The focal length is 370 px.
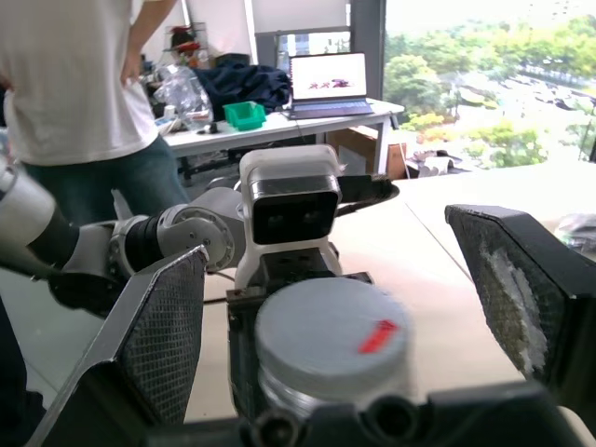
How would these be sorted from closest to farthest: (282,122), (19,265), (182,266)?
(182,266), (19,265), (282,122)

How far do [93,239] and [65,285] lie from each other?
0.141ft

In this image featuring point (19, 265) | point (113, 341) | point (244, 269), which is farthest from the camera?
point (19, 265)

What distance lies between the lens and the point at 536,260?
0.065 meters

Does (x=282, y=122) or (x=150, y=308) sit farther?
(x=282, y=122)

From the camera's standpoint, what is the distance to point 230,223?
0.281 metres

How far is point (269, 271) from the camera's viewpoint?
0.173 meters

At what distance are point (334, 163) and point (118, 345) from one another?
5.76 inches

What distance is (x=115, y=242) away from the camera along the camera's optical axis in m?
0.314

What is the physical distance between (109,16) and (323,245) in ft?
3.393

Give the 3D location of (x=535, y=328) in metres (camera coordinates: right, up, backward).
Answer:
(0.044, -0.019, -0.065)

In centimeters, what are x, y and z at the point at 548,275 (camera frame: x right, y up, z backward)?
(4.3, -0.9, -6.2)

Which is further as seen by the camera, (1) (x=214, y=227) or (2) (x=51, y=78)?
(2) (x=51, y=78)

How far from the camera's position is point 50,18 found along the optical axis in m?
0.877

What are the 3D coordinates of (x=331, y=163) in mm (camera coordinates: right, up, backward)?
(18, 30, -184)

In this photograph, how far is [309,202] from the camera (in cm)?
16.5

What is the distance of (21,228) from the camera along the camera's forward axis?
0.262 meters

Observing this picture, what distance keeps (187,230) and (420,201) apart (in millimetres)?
456

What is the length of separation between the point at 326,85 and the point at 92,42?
1005 mm

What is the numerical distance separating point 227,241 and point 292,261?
0.379 feet

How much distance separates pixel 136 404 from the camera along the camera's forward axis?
63mm

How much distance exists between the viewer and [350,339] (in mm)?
93

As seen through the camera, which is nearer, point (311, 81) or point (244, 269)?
point (244, 269)
